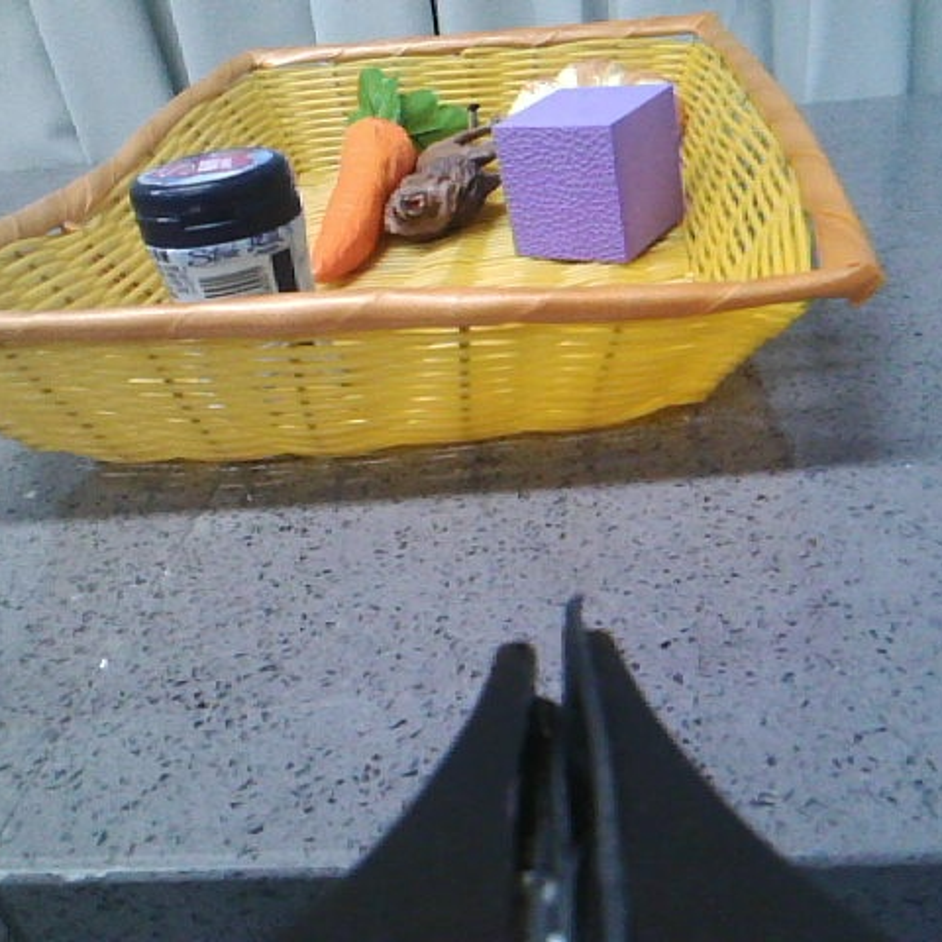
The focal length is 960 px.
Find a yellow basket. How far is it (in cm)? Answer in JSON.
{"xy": [55, 338], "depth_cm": 25.1}
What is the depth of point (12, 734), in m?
0.218
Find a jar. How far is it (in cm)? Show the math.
Position in the image: (220, 220)
Opposite edges: (144, 238), (301, 214)
Apparent span = √((301 - 144)² + (238 - 214)²) = 159 px
Actual span ≈ 4.6 cm
Depth = focal length × actual span / apparent span = 960 × 4.6 / 159 = 27.8 cm
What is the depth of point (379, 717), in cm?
21.2
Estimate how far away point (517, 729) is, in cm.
9.1
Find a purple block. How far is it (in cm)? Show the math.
Position in the image: (587, 156)
Opposite edges: (502, 178), (679, 170)
Apparent span = √((679 - 502)² + (178 - 170)²) = 177 px
Actual span ≈ 8.0 cm
Depth = focal length × actual span / apparent span = 960 × 8.0 / 177 = 43.4 cm
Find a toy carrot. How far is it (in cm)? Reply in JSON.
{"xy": [391, 122], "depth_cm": 51.2}
